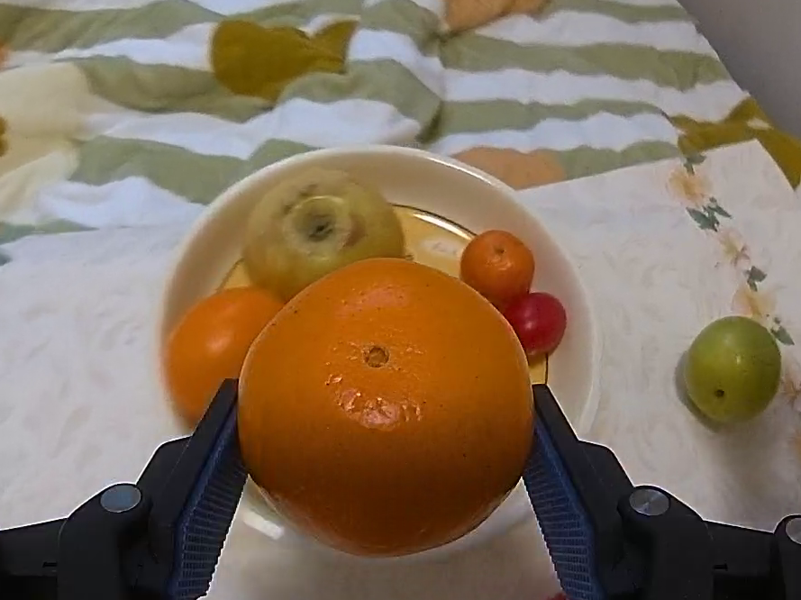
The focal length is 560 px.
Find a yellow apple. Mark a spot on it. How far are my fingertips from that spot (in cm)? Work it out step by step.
Where the fingertips would meet: at (386, 395), depth ≈ 13.1 cm
Yellow apple: at (324, 231), depth ≈ 22.5 cm
Ahead = object depth − fingertip depth = 22.5 − 13.1 = 9.4 cm
Right of the fingertips ≈ -2.5 cm
Down from the fingertips ≈ -4.2 cm
Straight-line distance = √(ahead² + right² + down²) = √(9.4² + (-2.5)² + (-4.2)²) = 10.6 cm
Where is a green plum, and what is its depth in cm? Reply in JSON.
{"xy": [734, 368], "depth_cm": 22.5}
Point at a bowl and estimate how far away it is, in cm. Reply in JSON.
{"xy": [553, 255], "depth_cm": 26.5}
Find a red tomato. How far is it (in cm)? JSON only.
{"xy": [538, 322], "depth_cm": 24.1}
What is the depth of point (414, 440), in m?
0.082
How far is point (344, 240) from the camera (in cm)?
22.3
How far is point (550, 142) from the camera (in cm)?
57.2
